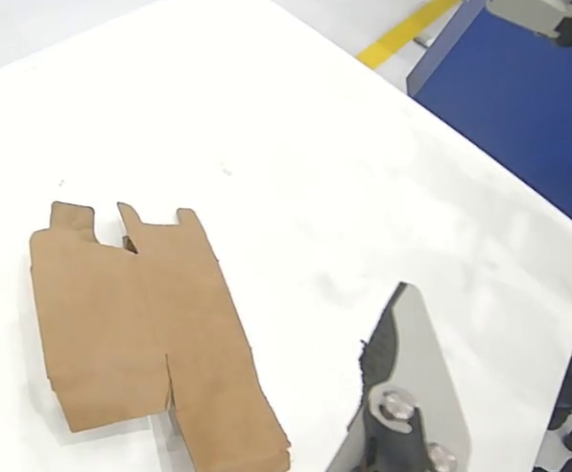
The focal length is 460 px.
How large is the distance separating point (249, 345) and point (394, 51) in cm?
201.7

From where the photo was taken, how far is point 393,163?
557 mm

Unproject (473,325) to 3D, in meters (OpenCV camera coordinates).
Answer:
(0.170, 0.084, 0.470)

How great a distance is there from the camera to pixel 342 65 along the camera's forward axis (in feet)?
2.056

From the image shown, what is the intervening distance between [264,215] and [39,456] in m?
0.279

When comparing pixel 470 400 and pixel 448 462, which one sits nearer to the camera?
pixel 448 462

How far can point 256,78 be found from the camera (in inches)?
21.69

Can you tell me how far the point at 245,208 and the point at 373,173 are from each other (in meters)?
0.167

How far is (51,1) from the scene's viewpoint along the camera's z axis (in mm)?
1489

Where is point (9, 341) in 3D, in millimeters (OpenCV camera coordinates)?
(-189, 72, 282)

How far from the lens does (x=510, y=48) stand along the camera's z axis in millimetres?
1056

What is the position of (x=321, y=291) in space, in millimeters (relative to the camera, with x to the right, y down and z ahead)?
(31, 48, 420)

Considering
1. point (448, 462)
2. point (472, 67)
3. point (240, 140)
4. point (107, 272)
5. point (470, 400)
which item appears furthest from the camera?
point (472, 67)

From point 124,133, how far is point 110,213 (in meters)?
0.095

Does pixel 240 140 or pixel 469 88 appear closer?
pixel 240 140

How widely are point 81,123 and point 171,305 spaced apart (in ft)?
0.703

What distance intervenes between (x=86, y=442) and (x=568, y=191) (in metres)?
1.171

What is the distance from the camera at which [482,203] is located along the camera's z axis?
0.578 m

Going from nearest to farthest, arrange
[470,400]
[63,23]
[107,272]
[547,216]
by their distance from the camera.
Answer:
[107,272] → [470,400] → [547,216] → [63,23]

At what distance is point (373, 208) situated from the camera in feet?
1.651

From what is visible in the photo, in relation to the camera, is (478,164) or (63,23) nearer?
(478,164)

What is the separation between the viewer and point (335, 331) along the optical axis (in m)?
0.402

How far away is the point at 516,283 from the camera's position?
527 millimetres
